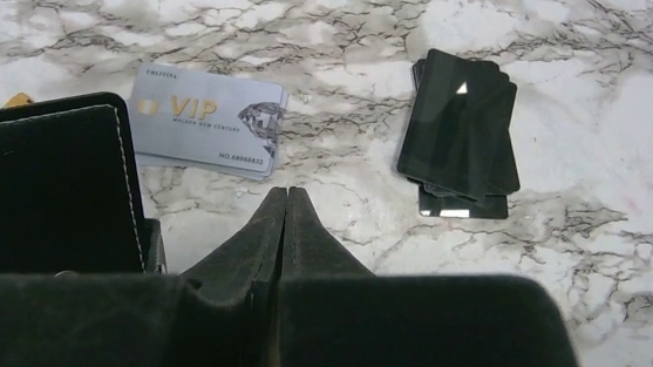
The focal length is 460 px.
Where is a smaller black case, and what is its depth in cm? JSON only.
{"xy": [460, 131], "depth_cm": 27.6}
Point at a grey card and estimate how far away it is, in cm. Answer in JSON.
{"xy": [208, 120], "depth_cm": 26.6}
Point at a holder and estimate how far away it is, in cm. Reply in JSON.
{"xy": [29, 189], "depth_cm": 11.6}
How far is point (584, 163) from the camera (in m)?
0.28
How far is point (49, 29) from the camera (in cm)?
28.2
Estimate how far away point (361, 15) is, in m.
0.30
